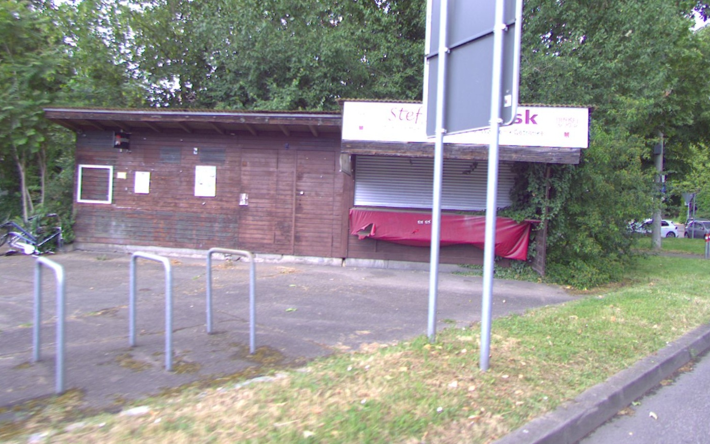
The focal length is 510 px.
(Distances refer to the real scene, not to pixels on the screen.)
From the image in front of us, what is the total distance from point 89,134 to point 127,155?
0.97 m

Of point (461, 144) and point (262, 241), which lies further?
point (262, 241)

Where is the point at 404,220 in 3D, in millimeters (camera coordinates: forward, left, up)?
(9224, -882, 25)

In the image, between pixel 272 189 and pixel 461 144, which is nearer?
pixel 461 144

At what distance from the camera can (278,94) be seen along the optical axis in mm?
11813

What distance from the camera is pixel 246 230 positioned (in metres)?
10.2

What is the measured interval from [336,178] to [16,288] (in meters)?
5.66

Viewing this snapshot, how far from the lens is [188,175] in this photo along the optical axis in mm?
10218

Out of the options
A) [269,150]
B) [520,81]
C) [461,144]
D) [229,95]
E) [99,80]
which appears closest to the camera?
[520,81]

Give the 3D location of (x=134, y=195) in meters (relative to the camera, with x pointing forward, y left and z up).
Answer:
(10.34, 4.59, 0.53)

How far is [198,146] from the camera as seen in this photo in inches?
401

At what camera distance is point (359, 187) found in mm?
10024

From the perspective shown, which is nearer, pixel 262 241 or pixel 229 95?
pixel 262 241

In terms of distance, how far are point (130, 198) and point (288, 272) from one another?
397 centimetres

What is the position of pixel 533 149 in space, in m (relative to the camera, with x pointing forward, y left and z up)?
(8.02, -2.76, 1.08)

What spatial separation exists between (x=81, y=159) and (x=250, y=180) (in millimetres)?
3745

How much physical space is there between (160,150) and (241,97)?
7.51 feet

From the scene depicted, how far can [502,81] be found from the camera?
4218 millimetres

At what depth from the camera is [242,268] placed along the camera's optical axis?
9.17 m

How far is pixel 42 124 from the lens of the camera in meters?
9.86

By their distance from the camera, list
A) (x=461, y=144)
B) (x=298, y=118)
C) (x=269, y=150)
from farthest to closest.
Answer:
(x=269, y=150) > (x=298, y=118) > (x=461, y=144)

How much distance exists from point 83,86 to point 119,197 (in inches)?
127

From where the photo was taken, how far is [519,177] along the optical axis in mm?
9616
